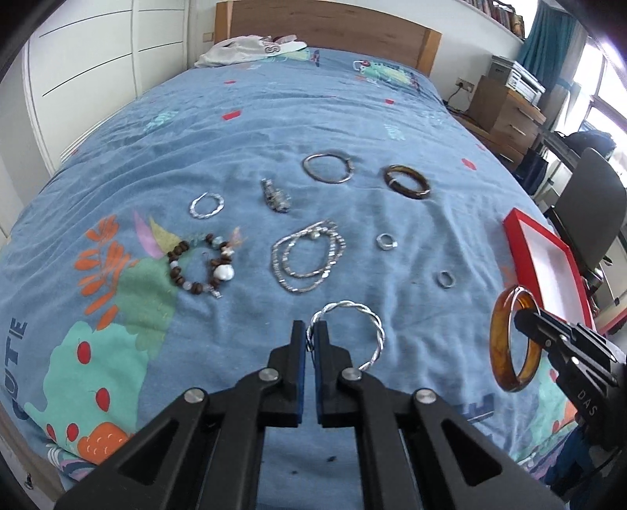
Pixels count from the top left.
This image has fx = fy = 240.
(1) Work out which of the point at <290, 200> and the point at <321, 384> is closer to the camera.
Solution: point at <321, 384>
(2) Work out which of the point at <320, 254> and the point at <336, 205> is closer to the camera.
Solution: point at <320, 254>
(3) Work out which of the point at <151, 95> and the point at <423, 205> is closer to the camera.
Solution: point at <423, 205>
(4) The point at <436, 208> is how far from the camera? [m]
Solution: 0.293
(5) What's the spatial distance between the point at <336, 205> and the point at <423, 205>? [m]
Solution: 0.126
